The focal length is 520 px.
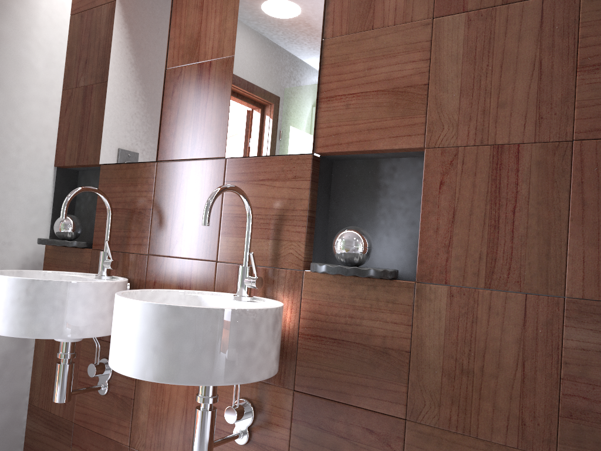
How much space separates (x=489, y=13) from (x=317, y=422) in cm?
107

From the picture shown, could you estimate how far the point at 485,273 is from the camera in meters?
1.13

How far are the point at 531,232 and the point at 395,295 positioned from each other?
0.34 meters

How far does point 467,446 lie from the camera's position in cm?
112

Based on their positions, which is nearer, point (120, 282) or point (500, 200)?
point (500, 200)

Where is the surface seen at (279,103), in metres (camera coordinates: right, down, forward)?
(-0.06, -0.35, 1.49)

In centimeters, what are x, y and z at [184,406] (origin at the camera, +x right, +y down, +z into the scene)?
(-36, 55, 160)

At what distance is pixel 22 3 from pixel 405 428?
203 cm

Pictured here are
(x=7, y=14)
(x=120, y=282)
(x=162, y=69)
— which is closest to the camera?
(x=120, y=282)

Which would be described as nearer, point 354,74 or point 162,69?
point 354,74

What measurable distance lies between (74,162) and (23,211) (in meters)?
0.27

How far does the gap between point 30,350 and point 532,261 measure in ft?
6.22

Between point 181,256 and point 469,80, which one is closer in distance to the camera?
point 469,80

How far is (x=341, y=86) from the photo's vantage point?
1.39 meters

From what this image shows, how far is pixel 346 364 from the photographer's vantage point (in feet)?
4.27

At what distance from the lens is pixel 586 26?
1.06 meters

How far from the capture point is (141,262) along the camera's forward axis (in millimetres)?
1771

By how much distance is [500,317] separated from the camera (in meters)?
1.11

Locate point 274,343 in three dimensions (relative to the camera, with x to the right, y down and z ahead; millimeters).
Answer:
(-62, 280, 1236)

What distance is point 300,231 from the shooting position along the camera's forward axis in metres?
1.42

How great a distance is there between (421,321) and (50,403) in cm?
154

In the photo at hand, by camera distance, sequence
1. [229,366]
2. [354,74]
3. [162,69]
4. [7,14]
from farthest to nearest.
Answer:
[7,14], [162,69], [354,74], [229,366]

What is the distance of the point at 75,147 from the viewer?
2053mm
